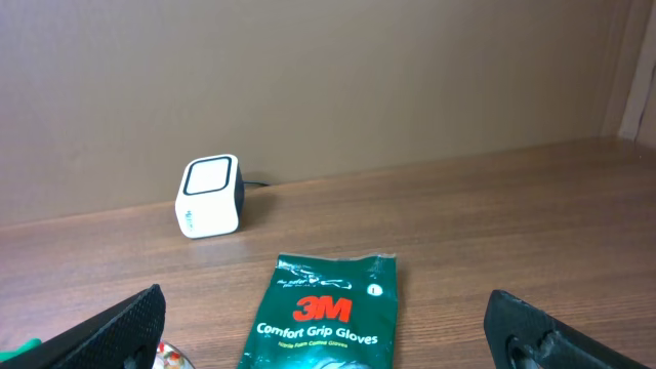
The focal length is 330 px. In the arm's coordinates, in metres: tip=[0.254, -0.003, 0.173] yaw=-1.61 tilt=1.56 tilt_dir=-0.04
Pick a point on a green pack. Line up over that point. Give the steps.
Green pack: pixel (324, 326)
Where the gripper would land: below the picture
Offset right in the picture ≈ -0.026 m
Offset up in the picture ≈ 0.142 m
Picture right, in the arm's axes = (cos(yaw), sin(yaw)) = (cos(-1.61), sin(-1.61)) = (-0.039, -0.999)
Picture up, in the arm's axes = (-sin(yaw), cos(yaw)) = (0.999, -0.039)
Move = offset right × picture right + offset up × picture up = -0.026 × (-0.039, -0.999) + 0.142 × (0.999, -0.039) = (0.143, 0.020) m
Goal = tip + move = (0.254, -0.003) + (0.143, 0.020) = (0.397, 0.017) m
Length of the move = √(0.143² + 0.020²) = 0.144 m
Lined up to begin with (within 0.02 m)? 0.144 ≥ 0.02, so no
